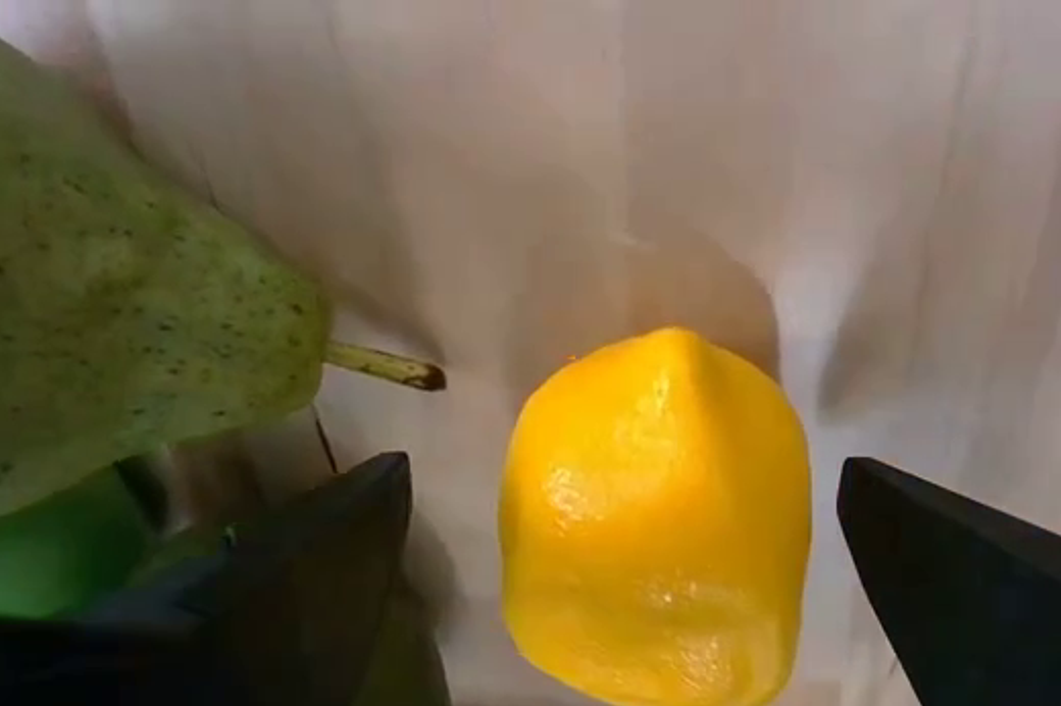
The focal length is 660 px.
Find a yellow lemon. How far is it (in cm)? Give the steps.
Location: (660, 519)
Edges: (501, 502), (809, 536)
Apparent size = sqrt((809 - 501)^2 + (536 - 502)^2) = 310 px
Physical size ≈ 4.7 cm
Depth = focal length * physical size / apparent size = 660 * 4.7 / 310 = 10.0 cm
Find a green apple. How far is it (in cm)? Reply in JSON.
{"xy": [15, 562], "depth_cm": 10.1}
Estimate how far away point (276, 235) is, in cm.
12.2
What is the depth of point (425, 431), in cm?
13.9
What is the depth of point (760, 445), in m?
0.095
